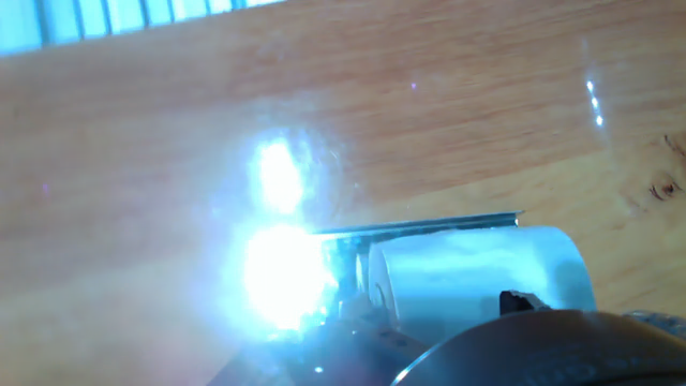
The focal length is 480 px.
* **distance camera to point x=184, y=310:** 0.341 meters
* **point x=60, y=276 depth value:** 0.337 meters
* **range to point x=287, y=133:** 0.358 meters
